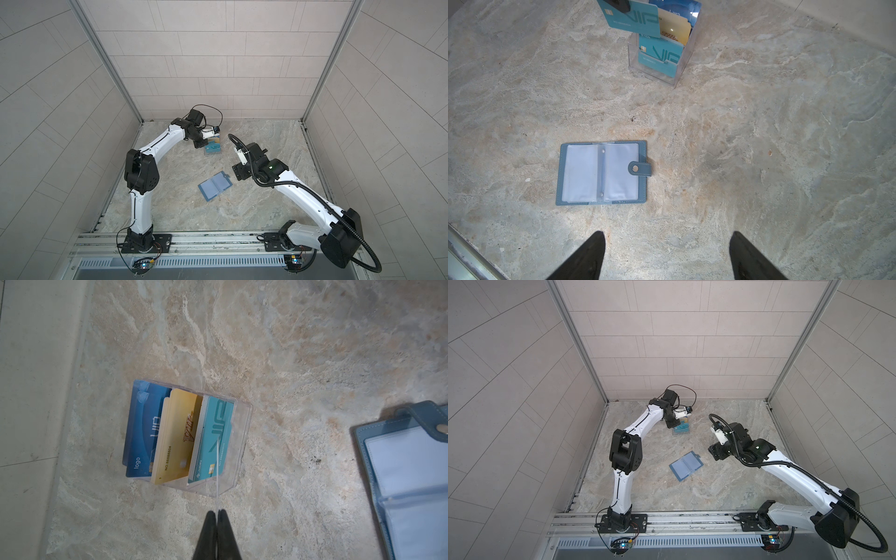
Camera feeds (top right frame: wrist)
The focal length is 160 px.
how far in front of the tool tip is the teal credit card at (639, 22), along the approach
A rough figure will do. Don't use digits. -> twenty-three centimetres
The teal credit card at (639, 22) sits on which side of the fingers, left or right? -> left
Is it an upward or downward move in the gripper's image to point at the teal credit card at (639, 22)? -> up
